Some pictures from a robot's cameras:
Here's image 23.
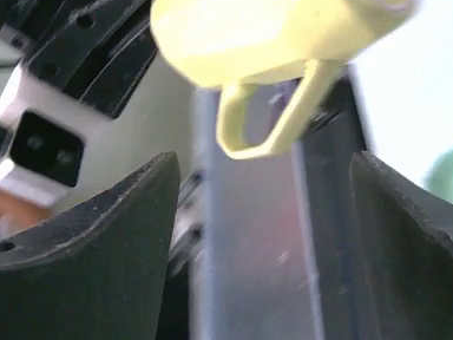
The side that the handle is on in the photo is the right.
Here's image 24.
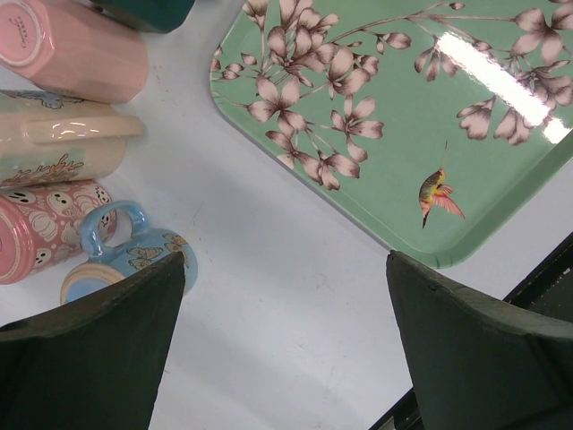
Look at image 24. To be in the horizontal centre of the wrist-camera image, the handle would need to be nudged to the right.
